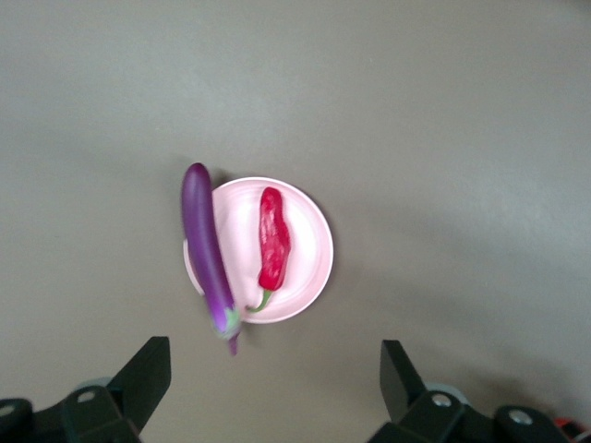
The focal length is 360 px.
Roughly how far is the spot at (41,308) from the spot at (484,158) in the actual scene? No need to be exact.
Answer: That's roughly 672 mm.
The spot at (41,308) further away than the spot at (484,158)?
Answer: yes
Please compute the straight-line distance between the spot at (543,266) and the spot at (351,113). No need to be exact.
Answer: 325 mm
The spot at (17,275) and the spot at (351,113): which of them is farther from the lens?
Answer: The farther one is the spot at (17,275).
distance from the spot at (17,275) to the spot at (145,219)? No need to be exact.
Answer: Estimated: 228 mm.
